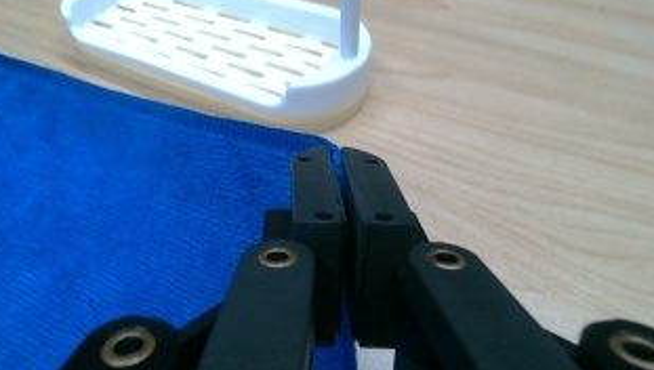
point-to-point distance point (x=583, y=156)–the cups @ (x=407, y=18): Can't see any cups.
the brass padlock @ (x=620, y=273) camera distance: Not in the image.
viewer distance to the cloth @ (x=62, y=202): 167 millimeters.
